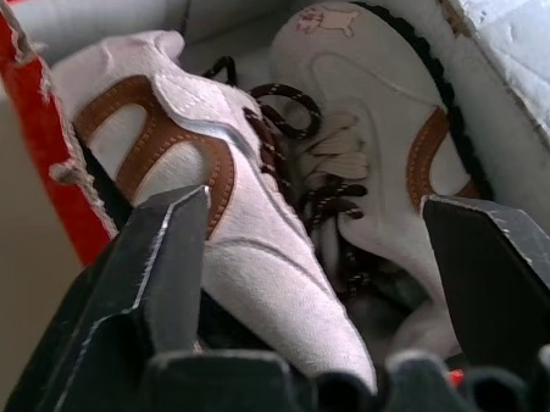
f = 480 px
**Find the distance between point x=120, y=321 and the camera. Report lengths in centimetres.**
6.5

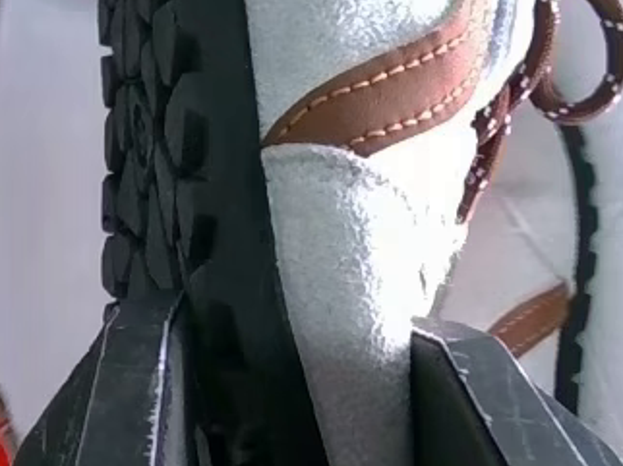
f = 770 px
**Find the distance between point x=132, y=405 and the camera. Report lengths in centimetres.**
6.9

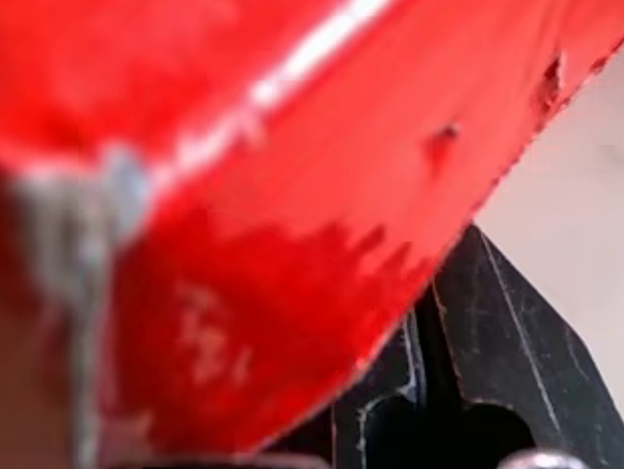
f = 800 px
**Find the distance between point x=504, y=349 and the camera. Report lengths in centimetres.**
6.9

